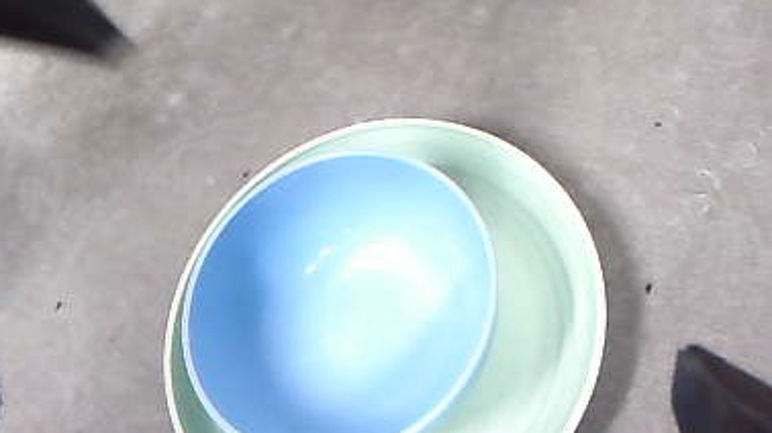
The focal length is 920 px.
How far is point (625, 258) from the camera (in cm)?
40.6
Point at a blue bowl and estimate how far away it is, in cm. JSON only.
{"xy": [344, 291], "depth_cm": 44.1}
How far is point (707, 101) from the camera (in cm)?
43.2
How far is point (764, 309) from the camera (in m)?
0.374
